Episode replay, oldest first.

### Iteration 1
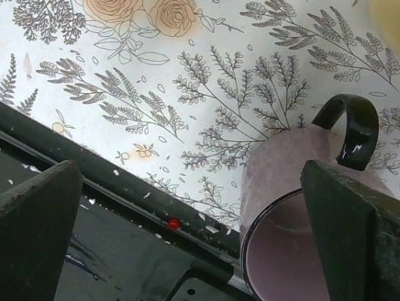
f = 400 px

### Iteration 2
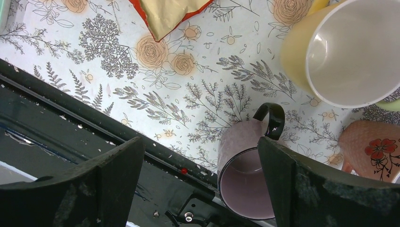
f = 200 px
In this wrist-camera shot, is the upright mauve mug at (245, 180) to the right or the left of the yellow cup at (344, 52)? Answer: Left
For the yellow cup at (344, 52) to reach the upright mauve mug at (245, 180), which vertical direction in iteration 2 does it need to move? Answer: Down
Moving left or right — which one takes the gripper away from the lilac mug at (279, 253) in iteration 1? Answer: Left
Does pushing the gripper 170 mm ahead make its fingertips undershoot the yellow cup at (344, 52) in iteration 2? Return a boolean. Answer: False
